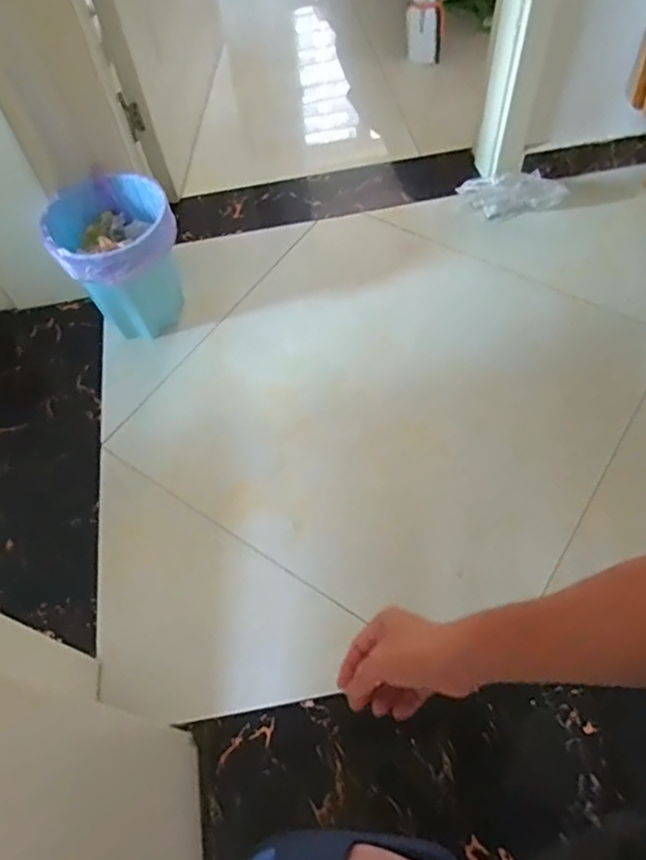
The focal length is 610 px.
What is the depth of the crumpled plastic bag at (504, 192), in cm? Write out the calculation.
Opposite edges: (465, 201), (565, 186)
Actual span: about 22.9 cm
Span in pixels = sqrt((565 - 465)^2 + (201 - 186)^2) = 101 px
Distance from the camera = focal length * actual span / span in pixels = 610 * 22.9 / 101 = 138.3 cm
